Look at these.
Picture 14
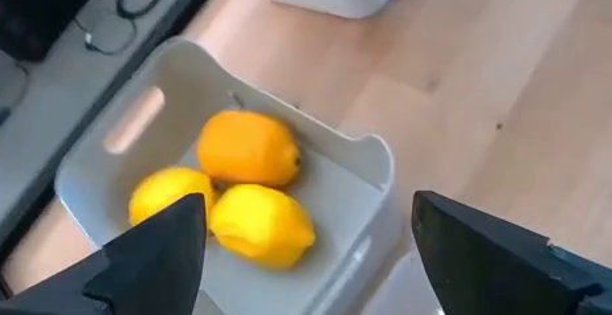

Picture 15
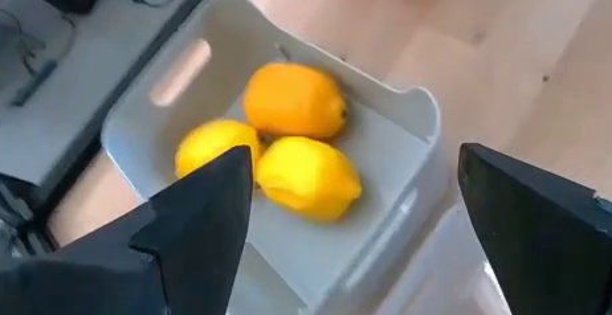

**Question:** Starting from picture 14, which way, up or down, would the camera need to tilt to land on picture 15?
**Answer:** down

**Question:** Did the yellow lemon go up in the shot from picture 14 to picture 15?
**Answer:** yes

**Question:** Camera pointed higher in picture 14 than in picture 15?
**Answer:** yes

